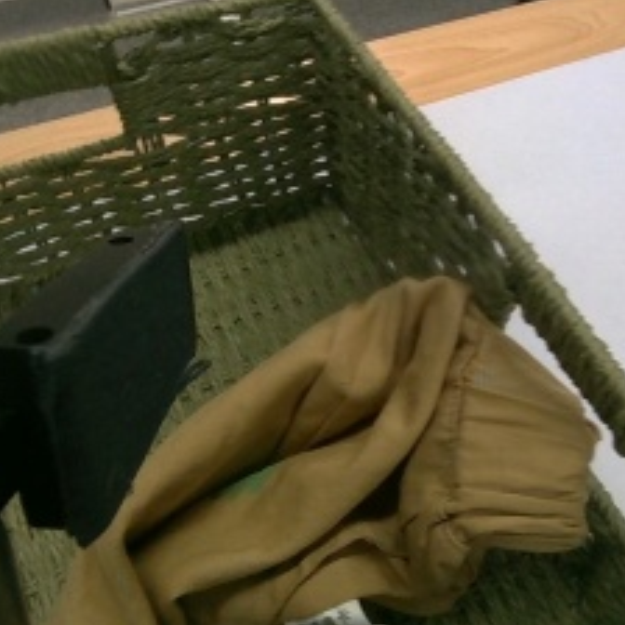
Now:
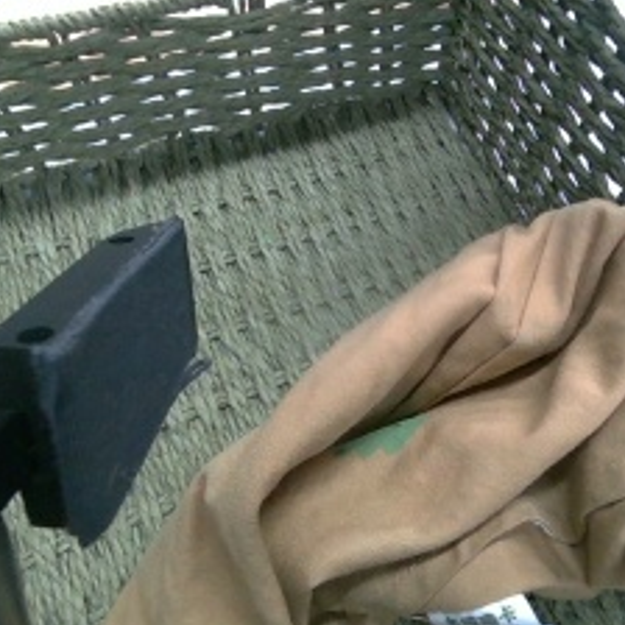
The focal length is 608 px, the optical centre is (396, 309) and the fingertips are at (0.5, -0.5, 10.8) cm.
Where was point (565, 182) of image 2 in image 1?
[415, 263]
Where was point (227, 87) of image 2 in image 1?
[145, 208]
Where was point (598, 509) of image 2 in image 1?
[408, 522]
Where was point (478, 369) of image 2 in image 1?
[327, 421]
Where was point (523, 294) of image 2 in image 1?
[355, 357]
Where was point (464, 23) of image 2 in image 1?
[335, 141]
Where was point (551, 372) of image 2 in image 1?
[378, 417]
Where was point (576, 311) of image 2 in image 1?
[397, 366]
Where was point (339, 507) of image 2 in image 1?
[206, 538]
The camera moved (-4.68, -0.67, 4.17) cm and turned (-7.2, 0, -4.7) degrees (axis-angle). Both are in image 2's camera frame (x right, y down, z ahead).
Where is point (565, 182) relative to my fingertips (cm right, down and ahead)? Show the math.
Same point in image 1: (415, 263)
Lens distortion: small
With the camera's turn undone = (415, 263) rotated by (7.2, 0, 4.7) degrees = (422, 187)
Parallax in x = 422 − 565 = -143 px
Pixels from centre = 422 − 396 = 26 px
Depth = (focal length × move right − pixels from centre × move ahead) / parallax = (608 × (-4.68) − 26 × 4.17) / (-143) = (-2845.44 − 108.42) / (-143) = -2953.86 / (-143) = 20.7 cm
Right of the camera = (x − centre x) × depth / focal length = (565 − 396) × 20.7 / 608 = 5.8 cm
Down from the camera = (y − centre y) × depth / focal length = (182 − 309) × 20.7 / 608 = -4.3 cm
Offset = (right, down, depth) − fingertips = (5.8, -4.3, 20.7) − (0.5, -0.5, 10.8) = (5.3, -3.8, 9.9) cm
Between the fingers? no
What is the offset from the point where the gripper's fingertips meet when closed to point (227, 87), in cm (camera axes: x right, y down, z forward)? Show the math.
Same point in image 1: (145, 208)
Lens distortion: small
With the camera's turn undone = (145, 208) rotated by (7.2, 0, 4.7) degrees = (150, 106)
Parallax in x = 150 − 227 = -77 px
Pixels from centre = 150 − 396 = -246 px
Depth = (focal length × move right − pixels from centre × move ahead) / parallax = (608 × (-4.68) − (-246) × 4.17) / (-77) = (-2845.44 − (-1025.82)) / (-77) = -1819.62 / (-77) = 23.6 cm
Right of the camera = (x − centre x) × depth / focal length = (227 − 396) × 23.6 / 608 = -6.6 cm
Down from the camera = (y − centre y) × depth / focal length = (87 − 309) × 23.6 / 608 = -8.6 cm
Offset = (right, down, depth) − fingertips = (-6.6, -8.6, 23.6) − (0.5, -0.5, 10.8) = (-7.1, -8.1, 12.8) cm
Between the fingers? no
